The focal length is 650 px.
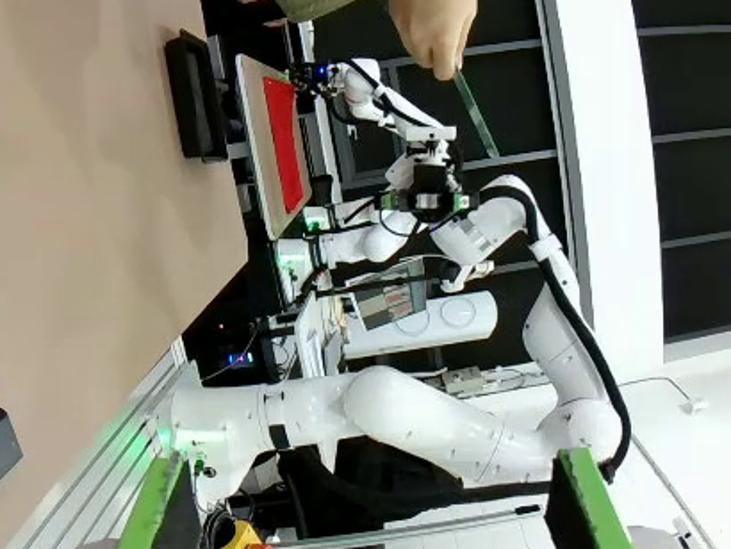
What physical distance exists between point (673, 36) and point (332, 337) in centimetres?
377.7

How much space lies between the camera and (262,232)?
1975 millimetres

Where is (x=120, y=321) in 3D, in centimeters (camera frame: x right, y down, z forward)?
(-23.0, 4.4, 57.5)

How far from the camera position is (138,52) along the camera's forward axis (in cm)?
71.1

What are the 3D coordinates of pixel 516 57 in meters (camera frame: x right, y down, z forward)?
(1.150, -1.666, 4.686)

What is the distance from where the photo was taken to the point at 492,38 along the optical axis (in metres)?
4.646

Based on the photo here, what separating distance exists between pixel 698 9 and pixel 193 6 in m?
4.826

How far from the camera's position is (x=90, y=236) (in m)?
0.540

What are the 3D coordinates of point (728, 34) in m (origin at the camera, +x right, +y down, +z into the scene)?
(2.950, -1.975, 4.452)

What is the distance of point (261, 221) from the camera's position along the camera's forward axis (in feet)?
6.471

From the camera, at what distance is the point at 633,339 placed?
16.112ft

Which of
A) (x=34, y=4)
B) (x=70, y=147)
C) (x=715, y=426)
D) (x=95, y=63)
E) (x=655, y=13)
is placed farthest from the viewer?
(x=655, y=13)

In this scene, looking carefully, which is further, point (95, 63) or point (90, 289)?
point (95, 63)

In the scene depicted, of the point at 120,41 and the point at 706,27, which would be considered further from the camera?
the point at 706,27

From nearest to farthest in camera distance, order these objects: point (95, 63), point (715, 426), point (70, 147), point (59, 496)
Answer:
1. point (70, 147)
2. point (95, 63)
3. point (59, 496)
4. point (715, 426)

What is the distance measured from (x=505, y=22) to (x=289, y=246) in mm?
3312

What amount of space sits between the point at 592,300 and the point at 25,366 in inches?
191.82

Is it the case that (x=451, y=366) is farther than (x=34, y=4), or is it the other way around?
(x=451, y=366)

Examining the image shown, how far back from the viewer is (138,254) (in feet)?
2.106

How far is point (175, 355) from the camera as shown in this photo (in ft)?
3.496

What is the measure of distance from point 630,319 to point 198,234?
4654 millimetres

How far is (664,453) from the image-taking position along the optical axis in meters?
3.922

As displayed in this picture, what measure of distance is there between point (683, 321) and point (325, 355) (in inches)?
152.22
